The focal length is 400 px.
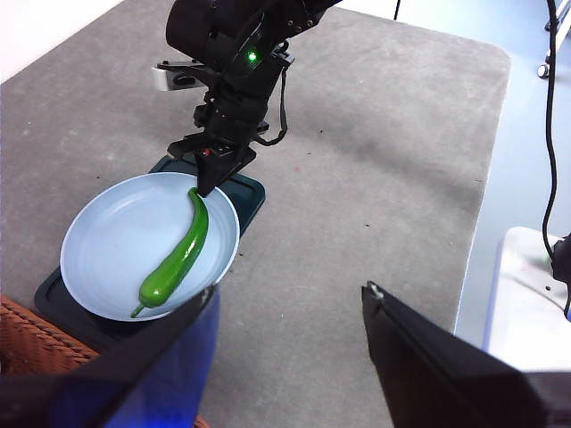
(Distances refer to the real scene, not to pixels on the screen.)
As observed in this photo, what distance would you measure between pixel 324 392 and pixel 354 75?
0.54 meters

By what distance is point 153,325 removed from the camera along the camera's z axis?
0.10m

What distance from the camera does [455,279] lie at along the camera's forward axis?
0.48m

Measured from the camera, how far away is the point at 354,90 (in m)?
0.69

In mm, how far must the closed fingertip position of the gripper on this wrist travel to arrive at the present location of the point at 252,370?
310

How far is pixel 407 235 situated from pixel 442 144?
18.7 centimetres

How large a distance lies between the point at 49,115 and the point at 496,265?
68.5 centimetres

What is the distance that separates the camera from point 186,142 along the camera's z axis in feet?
1.48

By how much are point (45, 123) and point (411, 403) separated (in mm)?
700

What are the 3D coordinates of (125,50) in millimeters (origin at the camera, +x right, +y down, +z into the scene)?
(-307, -303, 750)

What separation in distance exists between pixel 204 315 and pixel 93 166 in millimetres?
545

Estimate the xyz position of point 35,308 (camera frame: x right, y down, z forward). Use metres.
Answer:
(-0.285, 0.104, 0.451)

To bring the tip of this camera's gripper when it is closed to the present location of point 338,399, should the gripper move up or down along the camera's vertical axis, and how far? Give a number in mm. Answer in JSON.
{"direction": "down", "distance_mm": 154}

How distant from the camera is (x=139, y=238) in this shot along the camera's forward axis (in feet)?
1.65

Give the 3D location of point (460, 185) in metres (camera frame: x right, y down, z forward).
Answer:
(0.237, -0.042, 0.572)

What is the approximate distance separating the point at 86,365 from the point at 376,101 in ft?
2.17

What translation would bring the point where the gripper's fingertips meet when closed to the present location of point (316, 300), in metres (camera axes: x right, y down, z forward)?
(0.027, 0.071, 0.325)

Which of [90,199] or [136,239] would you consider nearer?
[136,239]

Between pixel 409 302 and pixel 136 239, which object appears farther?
pixel 136 239

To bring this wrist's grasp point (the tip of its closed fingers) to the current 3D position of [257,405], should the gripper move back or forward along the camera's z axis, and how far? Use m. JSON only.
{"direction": "forward", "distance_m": 0.259}

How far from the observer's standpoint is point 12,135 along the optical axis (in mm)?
614

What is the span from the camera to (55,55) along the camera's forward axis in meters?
0.73

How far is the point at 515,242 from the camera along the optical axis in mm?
518

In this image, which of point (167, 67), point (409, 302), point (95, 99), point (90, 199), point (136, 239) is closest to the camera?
point (167, 67)

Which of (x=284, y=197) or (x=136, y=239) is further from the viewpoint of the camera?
(x=284, y=197)

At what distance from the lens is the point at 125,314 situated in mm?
434

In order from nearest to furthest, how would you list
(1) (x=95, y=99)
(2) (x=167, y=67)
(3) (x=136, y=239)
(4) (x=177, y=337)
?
(4) (x=177, y=337) < (2) (x=167, y=67) < (3) (x=136, y=239) < (1) (x=95, y=99)
